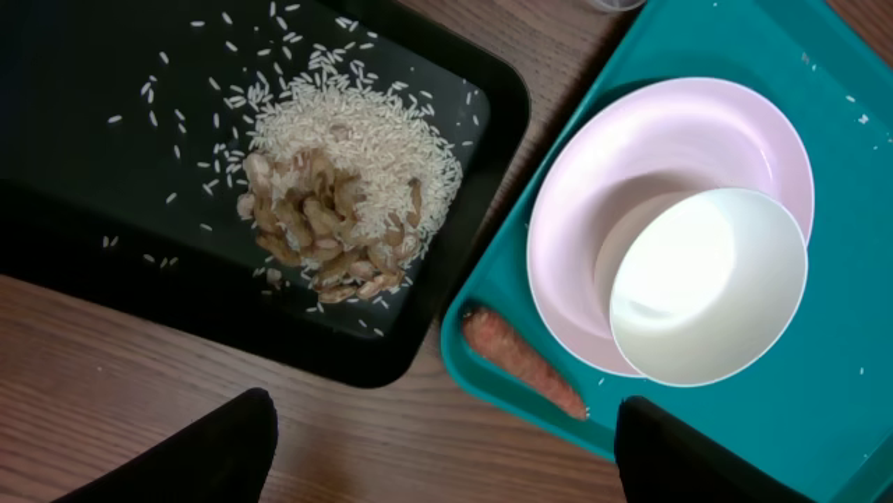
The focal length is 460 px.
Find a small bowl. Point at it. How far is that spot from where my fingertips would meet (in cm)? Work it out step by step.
Where the fingertips would meet: pixel (442, 413), depth ≈ 9.5 cm
Small bowl: pixel (712, 273), depth ≈ 29.4 cm
Forward = object depth - fingertip depth = 29.4 - 9.5 = 19.9 cm
Right of the fingertips ≈ 17.4 cm
Down from the fingertips ≈ -2.1 cm
Total distance = √(forward² + right² + down²) = √(19.9² + 17.4² + (-2.1)²) = 26.5 cm
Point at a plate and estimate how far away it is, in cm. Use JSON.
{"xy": [692, 134], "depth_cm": 26.9}
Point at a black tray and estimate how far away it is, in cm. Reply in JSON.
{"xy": [91, 172], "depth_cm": 23.4}
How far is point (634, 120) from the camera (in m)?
0.257
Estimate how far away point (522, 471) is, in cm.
33.6
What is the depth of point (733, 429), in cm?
35.1
